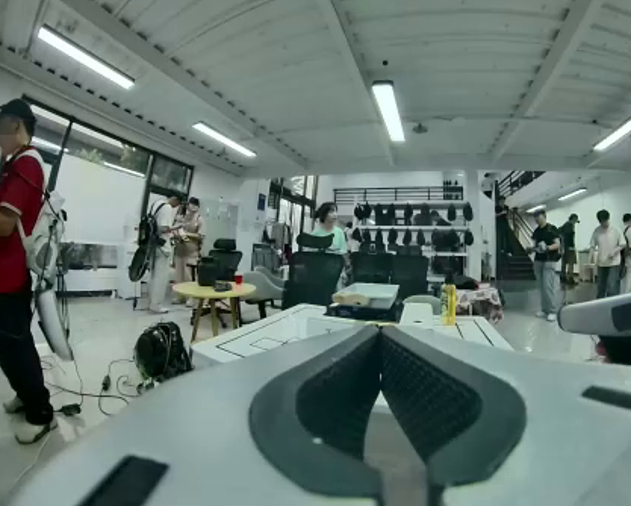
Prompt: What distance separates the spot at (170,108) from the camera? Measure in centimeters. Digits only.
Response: 276.7

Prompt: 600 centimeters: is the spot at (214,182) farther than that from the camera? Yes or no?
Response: No.

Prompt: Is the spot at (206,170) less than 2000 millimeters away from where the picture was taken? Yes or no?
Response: No.

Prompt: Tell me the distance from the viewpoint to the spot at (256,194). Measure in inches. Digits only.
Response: 205.6

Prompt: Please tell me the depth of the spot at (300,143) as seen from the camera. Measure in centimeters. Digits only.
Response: 376.0

